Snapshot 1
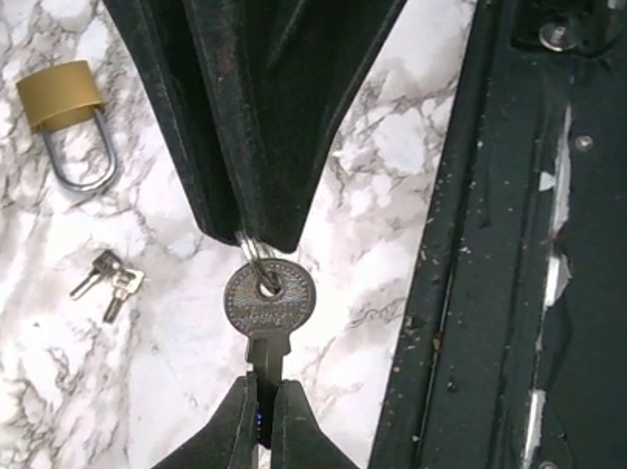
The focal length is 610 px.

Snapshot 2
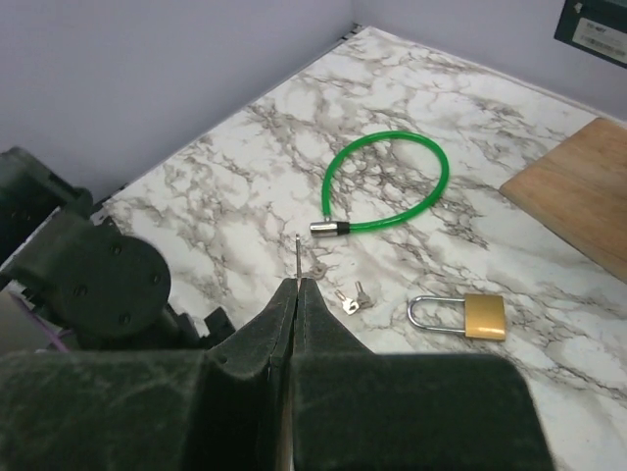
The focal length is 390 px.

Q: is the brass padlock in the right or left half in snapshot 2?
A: right
